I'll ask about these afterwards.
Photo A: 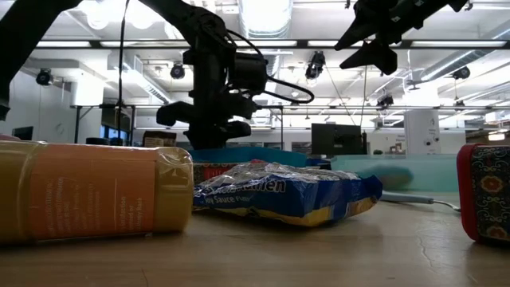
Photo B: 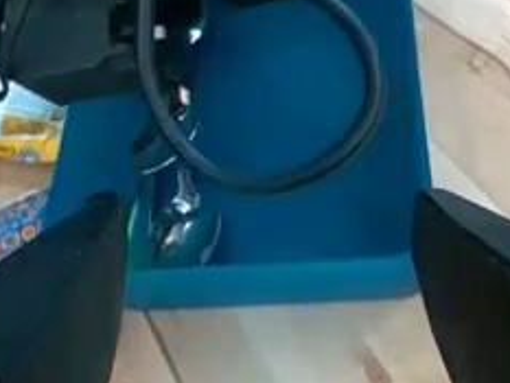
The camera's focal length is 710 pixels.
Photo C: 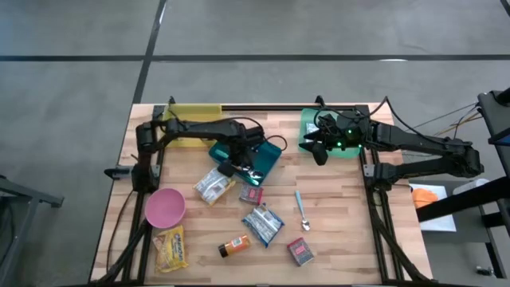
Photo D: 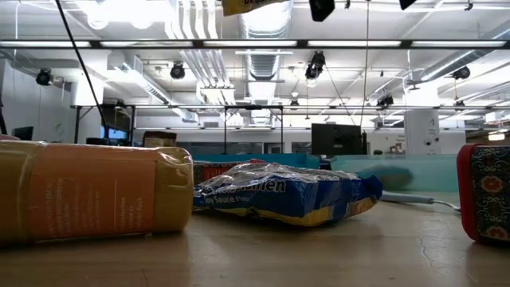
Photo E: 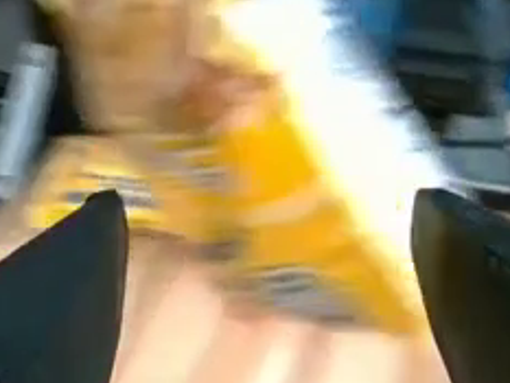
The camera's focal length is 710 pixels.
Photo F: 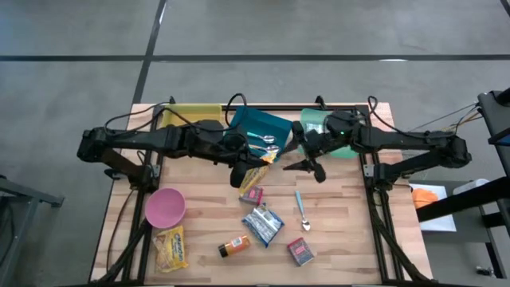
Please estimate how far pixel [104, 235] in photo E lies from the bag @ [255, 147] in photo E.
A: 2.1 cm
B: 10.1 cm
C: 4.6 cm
C
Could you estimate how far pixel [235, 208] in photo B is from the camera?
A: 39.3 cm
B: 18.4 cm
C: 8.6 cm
A
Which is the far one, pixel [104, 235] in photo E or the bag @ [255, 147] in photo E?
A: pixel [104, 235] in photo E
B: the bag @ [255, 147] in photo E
B
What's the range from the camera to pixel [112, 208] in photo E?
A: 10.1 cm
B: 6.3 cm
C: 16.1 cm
A
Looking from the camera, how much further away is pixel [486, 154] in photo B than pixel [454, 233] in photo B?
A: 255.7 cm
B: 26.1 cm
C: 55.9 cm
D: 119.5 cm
B
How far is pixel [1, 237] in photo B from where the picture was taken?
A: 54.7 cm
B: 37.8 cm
B
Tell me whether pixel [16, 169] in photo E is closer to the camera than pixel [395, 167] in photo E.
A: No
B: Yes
A
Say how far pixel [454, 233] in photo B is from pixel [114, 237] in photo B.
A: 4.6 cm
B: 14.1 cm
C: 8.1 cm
A
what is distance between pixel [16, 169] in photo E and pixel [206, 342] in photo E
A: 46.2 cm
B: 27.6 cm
B
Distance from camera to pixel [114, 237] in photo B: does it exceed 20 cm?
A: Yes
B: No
B
